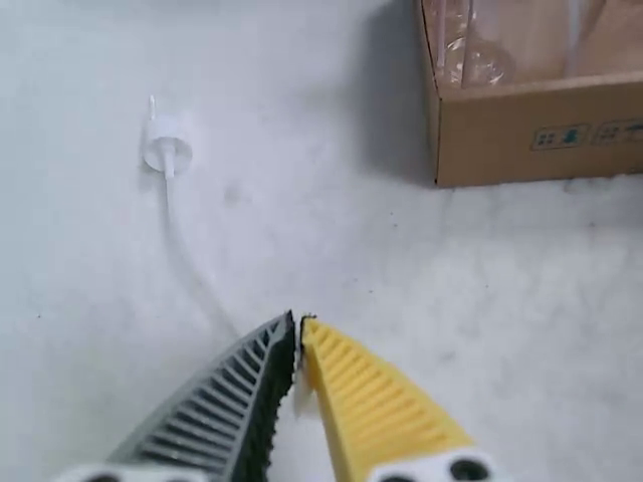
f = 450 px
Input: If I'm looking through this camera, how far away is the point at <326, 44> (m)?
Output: About 0.28 meters from the camera.
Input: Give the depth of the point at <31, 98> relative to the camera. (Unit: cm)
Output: The point at <31, 98> sits about 30 centimeters away.
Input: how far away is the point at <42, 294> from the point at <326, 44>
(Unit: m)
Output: Looks like 0.21 meters.
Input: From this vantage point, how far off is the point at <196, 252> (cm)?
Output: About 22 centimeters from the camera.
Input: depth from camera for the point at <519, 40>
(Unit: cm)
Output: Looks like 25 centimeters.
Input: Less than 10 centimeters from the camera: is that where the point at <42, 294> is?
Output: Nope.
